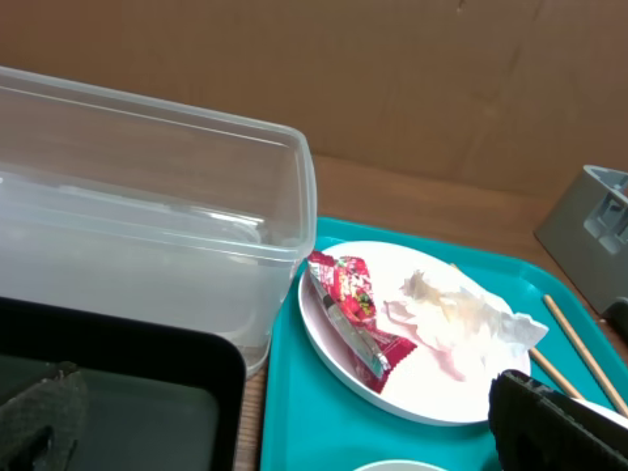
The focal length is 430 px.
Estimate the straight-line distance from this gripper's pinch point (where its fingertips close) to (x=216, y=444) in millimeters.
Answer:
172

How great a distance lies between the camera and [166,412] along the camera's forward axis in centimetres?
24.3

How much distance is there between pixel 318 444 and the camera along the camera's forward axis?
0.835 feet

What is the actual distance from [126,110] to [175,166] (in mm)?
64

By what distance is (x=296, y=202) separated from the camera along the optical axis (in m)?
0.316

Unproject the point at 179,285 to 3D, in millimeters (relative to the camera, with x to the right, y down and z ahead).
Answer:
(-77, 29, 239)

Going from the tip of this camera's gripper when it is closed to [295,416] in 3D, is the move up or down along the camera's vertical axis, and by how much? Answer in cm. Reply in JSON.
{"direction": "down", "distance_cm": 8.0}

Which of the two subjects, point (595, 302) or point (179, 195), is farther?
point (595, 302)

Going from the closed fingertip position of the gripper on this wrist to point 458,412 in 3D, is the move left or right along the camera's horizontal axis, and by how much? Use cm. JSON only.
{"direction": "right", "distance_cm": 10.3}

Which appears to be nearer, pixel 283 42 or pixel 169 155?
pixel 169 155

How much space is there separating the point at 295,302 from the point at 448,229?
0.862 ft

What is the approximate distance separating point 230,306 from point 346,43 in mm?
409

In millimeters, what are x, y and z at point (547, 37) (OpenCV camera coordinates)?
(296, -251, 552)

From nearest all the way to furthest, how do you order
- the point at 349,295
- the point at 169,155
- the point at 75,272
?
the point at 75,272 < the point at 349,295 < the point at 169,155

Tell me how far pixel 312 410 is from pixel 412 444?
0.067 metres

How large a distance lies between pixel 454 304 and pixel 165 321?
0.658 feet

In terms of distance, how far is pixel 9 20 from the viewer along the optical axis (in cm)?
50.0

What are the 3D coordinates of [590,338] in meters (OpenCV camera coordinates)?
(0.253, 0.094, 0.400)

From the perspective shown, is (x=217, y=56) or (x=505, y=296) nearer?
(x=505, y=296)

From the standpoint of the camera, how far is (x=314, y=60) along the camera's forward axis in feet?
1.790

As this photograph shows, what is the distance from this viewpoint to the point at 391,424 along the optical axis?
27.9 centimetres

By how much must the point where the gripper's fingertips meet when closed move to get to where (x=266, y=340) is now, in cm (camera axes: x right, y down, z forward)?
(-2.7, 3.9, 19.7)

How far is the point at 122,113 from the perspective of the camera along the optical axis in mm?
358

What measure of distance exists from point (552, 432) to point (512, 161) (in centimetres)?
64.2

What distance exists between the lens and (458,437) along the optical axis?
285mm

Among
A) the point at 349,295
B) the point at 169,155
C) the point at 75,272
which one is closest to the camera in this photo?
the point at 75,272

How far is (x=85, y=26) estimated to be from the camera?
20.03 inches
